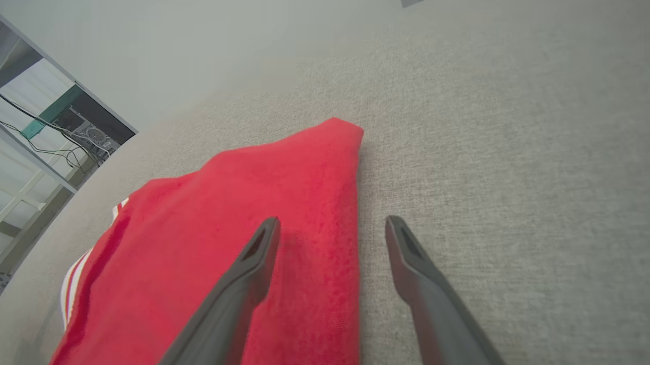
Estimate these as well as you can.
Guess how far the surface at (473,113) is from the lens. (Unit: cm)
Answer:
13.4 cm.
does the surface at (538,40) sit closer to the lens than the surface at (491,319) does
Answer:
No
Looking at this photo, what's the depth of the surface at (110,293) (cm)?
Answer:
15.4 cm or so.
